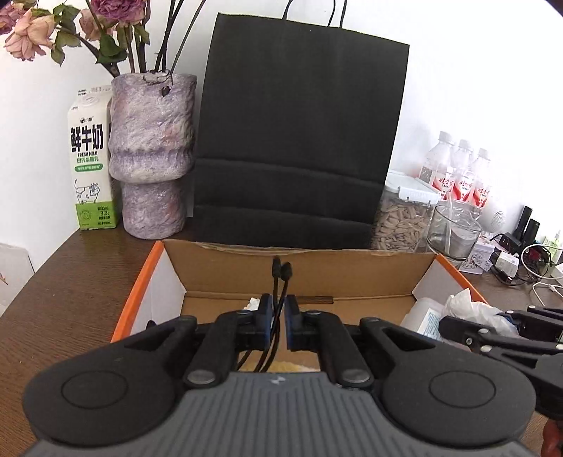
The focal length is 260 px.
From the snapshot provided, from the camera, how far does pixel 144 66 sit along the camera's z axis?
244mm

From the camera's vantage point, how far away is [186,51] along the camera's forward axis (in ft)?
1.046

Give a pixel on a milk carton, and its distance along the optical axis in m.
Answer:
(92,165), 0.316 m

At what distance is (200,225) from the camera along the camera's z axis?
0.357 metres

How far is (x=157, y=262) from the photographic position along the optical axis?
0.217m

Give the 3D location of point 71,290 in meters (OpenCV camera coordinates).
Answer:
(-0.252, 0.067, 0.240)

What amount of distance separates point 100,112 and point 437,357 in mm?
437

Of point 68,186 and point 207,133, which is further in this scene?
point 68,186

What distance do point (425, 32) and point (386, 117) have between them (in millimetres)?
259

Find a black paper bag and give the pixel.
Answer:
(299,140)

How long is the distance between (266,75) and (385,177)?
20.3 centimetres

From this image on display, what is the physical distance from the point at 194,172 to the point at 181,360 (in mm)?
326

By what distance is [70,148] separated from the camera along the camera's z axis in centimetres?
29.0

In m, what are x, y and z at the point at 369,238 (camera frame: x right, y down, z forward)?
(0.135, 0.005, 0.381)

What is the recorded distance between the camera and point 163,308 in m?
0.205

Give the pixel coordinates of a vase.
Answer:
[151,150]

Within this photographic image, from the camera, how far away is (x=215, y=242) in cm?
37.1

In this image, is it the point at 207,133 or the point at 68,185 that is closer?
the point at 207,133

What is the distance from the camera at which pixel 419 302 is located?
0.703 ft

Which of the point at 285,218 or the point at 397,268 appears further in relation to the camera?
the point at 285,218

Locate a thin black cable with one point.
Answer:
(286, 270)

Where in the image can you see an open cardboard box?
(141, 292)

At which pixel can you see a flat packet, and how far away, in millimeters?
(422, 316), 193 millimeters
